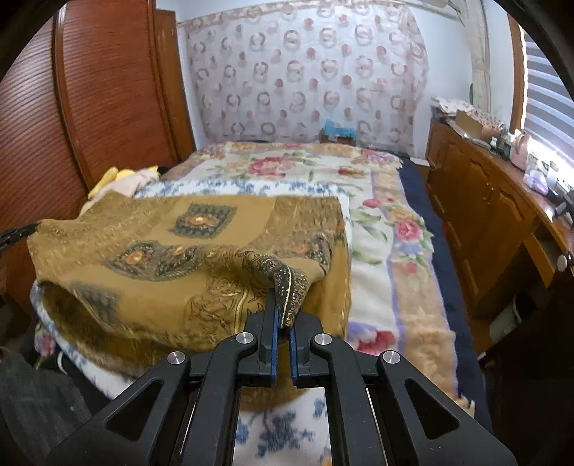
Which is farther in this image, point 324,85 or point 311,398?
point 324,85

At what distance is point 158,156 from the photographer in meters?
1.217

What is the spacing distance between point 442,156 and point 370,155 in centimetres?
78.2

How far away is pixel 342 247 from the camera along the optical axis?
0.288 metres

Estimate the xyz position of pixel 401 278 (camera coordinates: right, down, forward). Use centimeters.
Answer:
(34.6, 11.7, 56.2)

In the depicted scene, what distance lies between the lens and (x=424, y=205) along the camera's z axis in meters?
0.832

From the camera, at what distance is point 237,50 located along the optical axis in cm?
150.5

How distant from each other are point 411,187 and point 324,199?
0.852 m

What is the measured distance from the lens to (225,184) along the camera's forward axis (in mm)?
474

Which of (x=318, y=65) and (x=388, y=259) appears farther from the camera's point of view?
(x=318, y=65)

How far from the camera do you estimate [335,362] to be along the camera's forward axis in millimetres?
62

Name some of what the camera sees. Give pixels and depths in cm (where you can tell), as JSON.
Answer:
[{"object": "wooden dresser", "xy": [484, 201]}, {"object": "floral blanket", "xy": [377, 229], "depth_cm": 72.6}]

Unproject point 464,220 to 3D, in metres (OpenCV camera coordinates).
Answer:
(1.185, -0.112, 1.062)

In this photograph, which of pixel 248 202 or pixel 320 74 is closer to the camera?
pixel 248 202

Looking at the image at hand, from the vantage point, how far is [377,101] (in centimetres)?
155.9

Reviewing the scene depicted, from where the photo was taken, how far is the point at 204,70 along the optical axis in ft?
5.507

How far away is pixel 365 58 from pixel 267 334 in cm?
214.7

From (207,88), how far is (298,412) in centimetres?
250.4
